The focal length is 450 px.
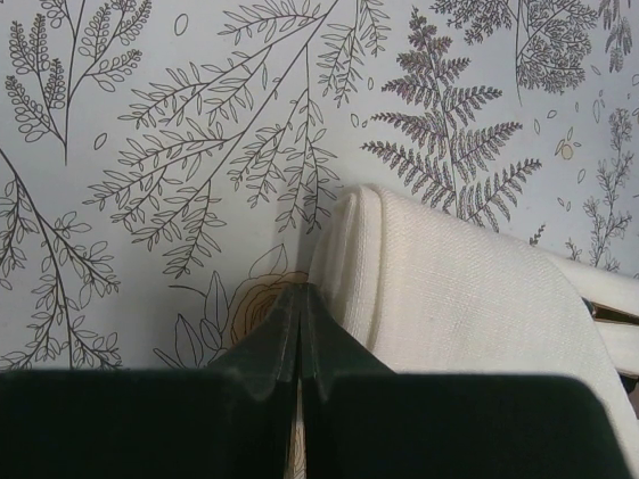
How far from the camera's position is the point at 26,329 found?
0.400 feet

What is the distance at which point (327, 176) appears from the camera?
6.39 inches

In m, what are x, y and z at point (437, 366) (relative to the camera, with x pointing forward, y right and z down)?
(0.153, 0.040, 0.043)

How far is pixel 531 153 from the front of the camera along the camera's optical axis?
8.05 inches

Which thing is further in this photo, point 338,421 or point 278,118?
point 278,118

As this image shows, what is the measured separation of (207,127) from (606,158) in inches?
7.74

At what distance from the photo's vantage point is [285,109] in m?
0.157

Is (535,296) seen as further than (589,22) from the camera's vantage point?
No

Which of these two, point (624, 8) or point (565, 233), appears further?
point (624, 8)

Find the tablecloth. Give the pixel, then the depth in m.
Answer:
(111, 130), 0.134 m

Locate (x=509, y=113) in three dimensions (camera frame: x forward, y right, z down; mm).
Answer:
(200, 84, -56)

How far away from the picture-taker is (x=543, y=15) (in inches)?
8.39

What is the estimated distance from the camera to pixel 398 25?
0.586ft

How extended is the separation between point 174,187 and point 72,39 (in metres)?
0.053

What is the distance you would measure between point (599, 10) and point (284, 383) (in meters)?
0.258

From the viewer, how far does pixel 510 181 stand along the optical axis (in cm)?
19.8

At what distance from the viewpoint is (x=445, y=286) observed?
15.2cm

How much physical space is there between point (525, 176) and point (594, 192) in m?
0.045
